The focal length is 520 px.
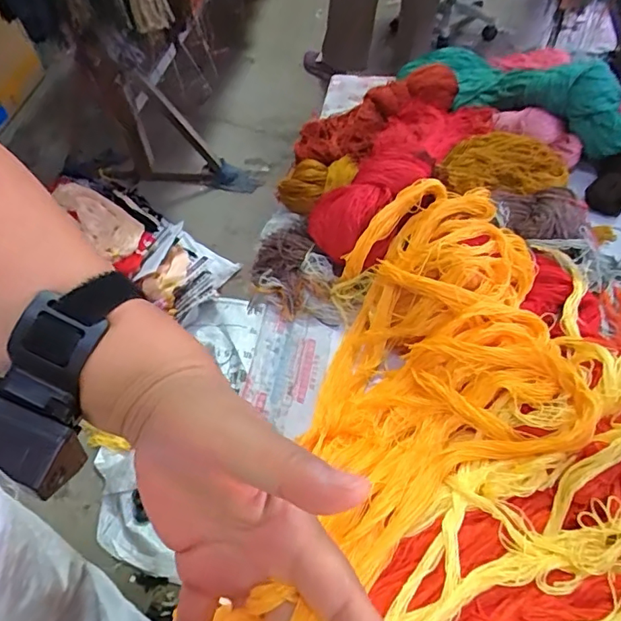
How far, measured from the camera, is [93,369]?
24.0 cm

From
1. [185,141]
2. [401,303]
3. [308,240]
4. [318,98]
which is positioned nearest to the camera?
[401,303]

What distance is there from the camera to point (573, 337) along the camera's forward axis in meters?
0.469

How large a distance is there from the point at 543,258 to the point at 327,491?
416mm

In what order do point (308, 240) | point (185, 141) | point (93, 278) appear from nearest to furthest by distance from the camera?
point (93, 278) → point (308, 240) → point (185, 141)

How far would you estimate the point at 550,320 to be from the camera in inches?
19.32

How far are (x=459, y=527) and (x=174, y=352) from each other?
10.96 inches

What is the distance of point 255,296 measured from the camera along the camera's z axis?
609 millimetres

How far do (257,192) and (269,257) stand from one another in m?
0.957

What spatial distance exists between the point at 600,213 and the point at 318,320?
15.11 inches

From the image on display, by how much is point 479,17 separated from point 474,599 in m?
1.695

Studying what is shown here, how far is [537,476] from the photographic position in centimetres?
40.2

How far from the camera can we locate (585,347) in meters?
0.441

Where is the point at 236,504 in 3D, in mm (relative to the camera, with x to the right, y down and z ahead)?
(-30, 78, 207)

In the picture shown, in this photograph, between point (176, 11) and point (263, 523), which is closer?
point (263, 523)

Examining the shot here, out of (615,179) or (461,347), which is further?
(615,179)

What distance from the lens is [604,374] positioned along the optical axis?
16.48 inches

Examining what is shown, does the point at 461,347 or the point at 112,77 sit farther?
the point at 112,77

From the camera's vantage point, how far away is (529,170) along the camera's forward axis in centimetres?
60.8

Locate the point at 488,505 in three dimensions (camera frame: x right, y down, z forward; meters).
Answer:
(0.139, 0.153, 0.402)

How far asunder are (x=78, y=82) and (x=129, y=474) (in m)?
1.064

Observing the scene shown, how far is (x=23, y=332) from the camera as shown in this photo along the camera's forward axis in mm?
239

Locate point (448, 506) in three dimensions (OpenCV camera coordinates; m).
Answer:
(0.111, 0.157, 0.411)
